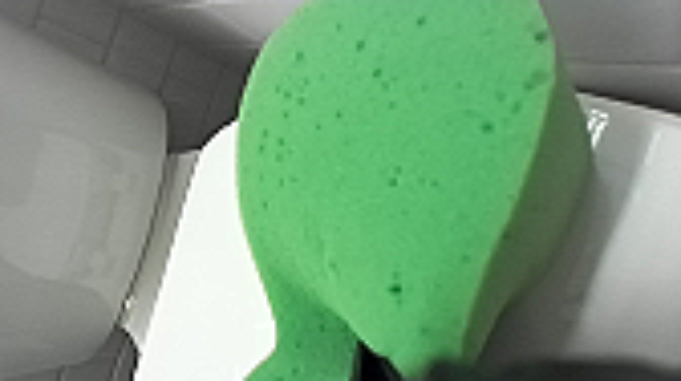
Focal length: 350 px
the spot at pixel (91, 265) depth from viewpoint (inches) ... 14
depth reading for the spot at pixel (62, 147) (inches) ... 13
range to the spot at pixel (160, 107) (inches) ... 16
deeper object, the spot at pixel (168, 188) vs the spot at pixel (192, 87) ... spot at pixel (192, 87)
